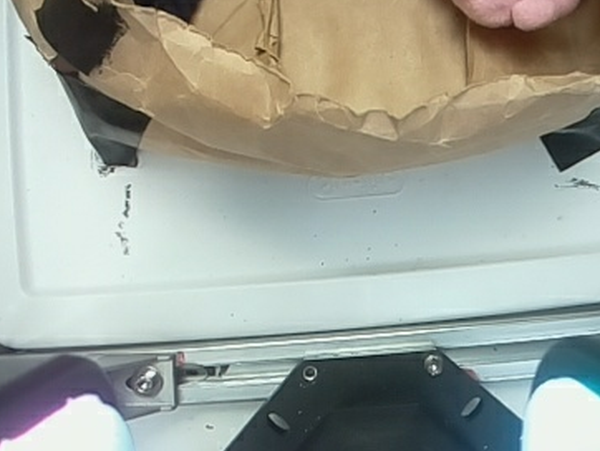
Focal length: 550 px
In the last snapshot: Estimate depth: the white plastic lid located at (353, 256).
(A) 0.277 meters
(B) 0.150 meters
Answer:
A
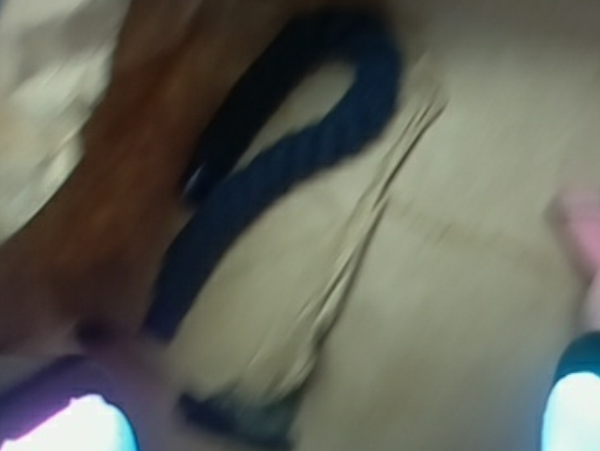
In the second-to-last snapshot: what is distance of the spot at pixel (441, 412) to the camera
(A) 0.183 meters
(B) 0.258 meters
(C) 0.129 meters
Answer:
B
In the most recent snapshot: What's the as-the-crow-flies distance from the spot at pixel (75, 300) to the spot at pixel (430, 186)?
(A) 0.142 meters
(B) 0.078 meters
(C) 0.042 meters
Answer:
A
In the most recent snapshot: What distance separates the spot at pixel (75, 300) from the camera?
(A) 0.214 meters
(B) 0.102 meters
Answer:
A
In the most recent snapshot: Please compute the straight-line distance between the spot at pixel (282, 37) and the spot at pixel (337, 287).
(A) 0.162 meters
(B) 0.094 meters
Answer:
B
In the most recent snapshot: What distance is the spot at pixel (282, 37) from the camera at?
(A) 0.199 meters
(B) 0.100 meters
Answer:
A
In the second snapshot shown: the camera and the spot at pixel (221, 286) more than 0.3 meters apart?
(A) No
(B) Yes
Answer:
A
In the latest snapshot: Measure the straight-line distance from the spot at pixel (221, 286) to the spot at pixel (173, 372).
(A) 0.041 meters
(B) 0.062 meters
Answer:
A
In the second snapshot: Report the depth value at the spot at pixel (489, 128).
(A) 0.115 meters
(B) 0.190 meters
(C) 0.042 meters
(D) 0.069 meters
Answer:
B
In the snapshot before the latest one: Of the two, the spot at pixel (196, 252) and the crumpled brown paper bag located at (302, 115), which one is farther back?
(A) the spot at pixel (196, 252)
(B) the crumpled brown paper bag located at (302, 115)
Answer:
A
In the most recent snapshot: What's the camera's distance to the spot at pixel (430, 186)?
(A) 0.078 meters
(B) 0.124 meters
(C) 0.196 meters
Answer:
C
